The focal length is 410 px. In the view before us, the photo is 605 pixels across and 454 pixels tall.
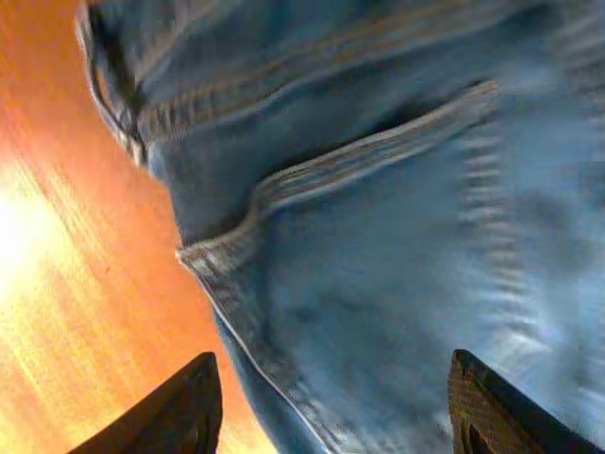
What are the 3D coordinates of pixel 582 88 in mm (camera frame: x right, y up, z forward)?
(116, 57, 158)

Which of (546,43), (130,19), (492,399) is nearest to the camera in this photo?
(492,399)

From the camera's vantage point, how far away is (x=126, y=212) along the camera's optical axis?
0.751 feet

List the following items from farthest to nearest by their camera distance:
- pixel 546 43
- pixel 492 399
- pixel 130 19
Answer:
pixel 130 19 > pixel 546 43 > pixel 492 399

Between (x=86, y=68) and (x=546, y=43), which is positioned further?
(x=86, y=68)

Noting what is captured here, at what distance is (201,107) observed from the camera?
0.202 meters

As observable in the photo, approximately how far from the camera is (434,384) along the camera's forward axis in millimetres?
206

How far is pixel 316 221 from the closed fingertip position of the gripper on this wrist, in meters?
0.113

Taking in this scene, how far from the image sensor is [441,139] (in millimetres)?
178

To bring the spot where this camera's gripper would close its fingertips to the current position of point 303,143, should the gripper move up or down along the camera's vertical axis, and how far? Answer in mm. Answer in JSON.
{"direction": "up", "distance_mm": 74}

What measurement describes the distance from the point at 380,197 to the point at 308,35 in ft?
0.261

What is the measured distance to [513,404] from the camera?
0.065 meters

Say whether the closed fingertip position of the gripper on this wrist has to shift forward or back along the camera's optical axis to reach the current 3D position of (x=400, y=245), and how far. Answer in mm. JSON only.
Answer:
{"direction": "forward", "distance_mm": 100}

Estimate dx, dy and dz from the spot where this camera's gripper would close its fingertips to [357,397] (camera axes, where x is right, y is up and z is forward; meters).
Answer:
(0.022, -0.058, 0.122)

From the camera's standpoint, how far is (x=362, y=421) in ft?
0.720

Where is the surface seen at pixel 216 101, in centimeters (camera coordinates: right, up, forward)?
(-4.1, 6.0, 20.0)

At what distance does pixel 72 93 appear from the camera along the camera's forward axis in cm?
21.9

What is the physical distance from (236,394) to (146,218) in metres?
0.110

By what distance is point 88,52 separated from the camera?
0.210 metres

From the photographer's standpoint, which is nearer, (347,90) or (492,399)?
(492,399)

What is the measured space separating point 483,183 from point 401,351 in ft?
0.306

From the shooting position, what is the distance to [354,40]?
6.99 inches

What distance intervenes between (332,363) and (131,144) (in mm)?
153

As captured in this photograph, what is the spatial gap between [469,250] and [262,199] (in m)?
0.102

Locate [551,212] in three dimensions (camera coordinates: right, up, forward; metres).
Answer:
(0.111, 0.006, 0.173)
